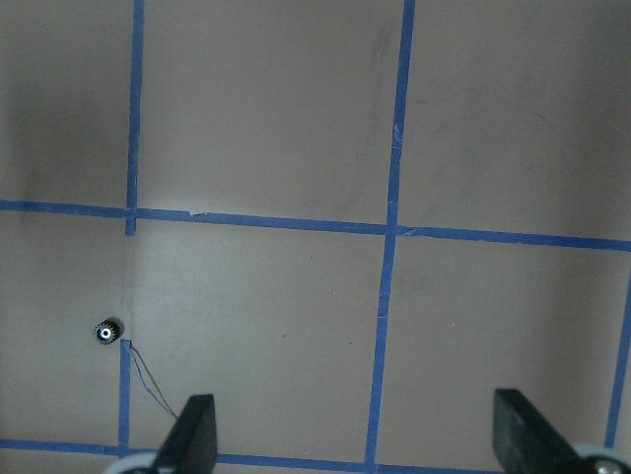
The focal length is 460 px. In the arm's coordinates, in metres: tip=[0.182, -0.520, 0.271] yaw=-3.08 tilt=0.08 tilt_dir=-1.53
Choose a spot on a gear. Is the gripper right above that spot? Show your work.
Gear: pixel (108, 331)
Spot straight below the gripper: (331, 287)
Error right in the picture ≈ -0.213 m
Error up in the picture ≈ -0.036 m
Picture right, in the arm's axes = (cos(yaw), sin(yaw)) = (cos(-3.08), sin(-3.08)) = (-0.998, -0.062)
Picture up, in the arm's axes = (-sin(yaw), cos(yaw)) = (0.062, -0.998)
Move = error right × picture right + error up × picture up = -0.213 × (-0.998, -0.062) + (-0.036) × (0.062, -0.998) = (0.210, 0.049) m
New position = tip + move = (0.182, -0.520) + (0.210, 0.049) = (0.392, -0.471) m
Distance to move = √(0.210² + 0.049²) = 0.216 m
Lined up (within 0.02 m)? 0.216 ≥ 0.02, so no
